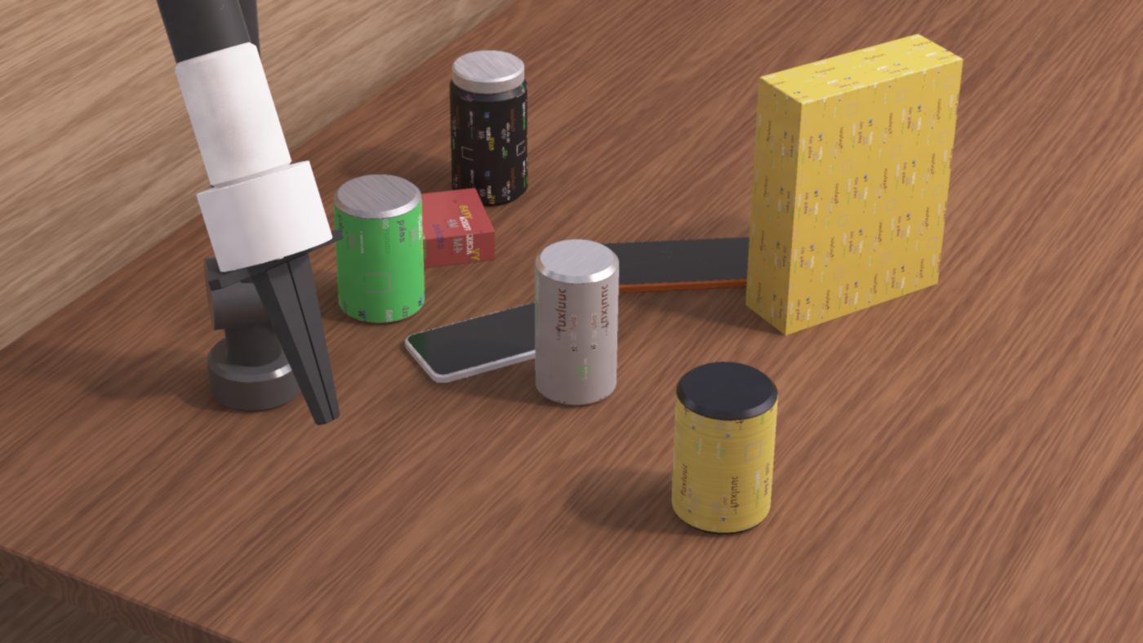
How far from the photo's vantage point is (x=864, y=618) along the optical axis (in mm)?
1525

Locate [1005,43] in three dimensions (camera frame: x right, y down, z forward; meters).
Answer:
(0.471, -0.301, 2.352)

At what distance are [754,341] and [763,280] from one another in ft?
0.18

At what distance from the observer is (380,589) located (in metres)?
1.55

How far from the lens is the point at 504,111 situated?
6.487 ft

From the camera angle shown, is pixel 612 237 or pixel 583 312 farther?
pixel 612 237

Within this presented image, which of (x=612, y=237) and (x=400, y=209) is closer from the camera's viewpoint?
(x=400, y=209)

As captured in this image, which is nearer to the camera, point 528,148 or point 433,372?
point 433,372

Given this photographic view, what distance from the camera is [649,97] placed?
2.23 meters

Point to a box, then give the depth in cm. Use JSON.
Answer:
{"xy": [851, 181], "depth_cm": 179.8}

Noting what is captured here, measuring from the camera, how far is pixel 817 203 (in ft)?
5.87

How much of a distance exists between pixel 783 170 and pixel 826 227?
0.221 ft

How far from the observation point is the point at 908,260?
74.08 inches

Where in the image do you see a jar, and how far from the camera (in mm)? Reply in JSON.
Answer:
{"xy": [489, 126], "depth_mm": 1981}

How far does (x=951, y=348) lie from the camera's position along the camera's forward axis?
71.98 inches

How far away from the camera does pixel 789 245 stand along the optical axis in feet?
5.90

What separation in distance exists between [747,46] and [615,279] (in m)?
0.71

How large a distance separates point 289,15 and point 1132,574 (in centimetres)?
108.6

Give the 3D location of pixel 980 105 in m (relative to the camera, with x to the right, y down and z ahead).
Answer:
(0.419, -0.221, 2.222)
